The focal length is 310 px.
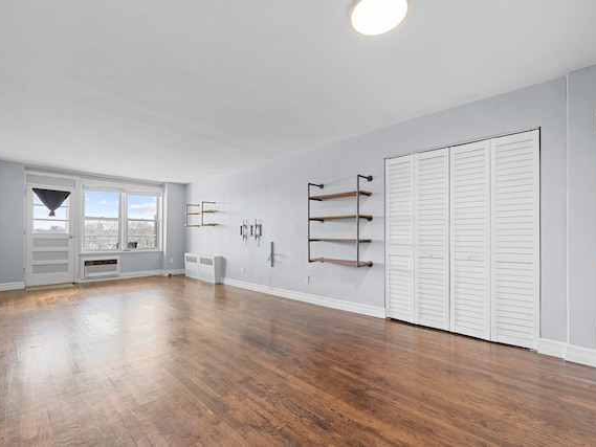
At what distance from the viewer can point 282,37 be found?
7.60 ft

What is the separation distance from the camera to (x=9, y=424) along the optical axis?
194 centimetres

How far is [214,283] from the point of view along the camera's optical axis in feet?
23.3

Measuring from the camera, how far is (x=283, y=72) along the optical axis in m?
2.84

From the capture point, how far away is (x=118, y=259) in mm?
7874

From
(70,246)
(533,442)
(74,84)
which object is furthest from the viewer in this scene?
(70,246)

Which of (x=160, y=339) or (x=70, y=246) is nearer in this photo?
(x=160, y=339)

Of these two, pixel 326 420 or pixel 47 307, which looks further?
pixel 47 307

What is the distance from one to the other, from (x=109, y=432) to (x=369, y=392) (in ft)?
5.47

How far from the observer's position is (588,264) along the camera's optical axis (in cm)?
265

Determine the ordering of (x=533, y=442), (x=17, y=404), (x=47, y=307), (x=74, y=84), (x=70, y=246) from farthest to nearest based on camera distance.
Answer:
(x=70, y=246) > (x=47, y=307) > (x=74, y=84) > (x=17, y=404) > (x=533, y=442)

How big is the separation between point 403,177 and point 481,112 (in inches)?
43.6

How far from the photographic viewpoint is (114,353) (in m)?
3.05

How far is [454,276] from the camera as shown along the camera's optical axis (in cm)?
356

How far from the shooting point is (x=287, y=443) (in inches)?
67.6

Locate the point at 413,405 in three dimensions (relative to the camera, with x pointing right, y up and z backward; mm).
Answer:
(778, -1227, -2073)

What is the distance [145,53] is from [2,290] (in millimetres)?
6425

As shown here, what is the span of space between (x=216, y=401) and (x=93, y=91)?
313cm

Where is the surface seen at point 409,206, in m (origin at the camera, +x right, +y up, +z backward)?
(1.43, 0.21, -3.96)

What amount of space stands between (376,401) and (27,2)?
3.41 meters

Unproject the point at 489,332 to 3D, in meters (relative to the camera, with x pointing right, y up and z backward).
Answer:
(2.05, -1.17, -3.27)

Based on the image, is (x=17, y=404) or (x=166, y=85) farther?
(x=166, y=85)

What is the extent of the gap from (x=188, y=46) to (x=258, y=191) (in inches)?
157
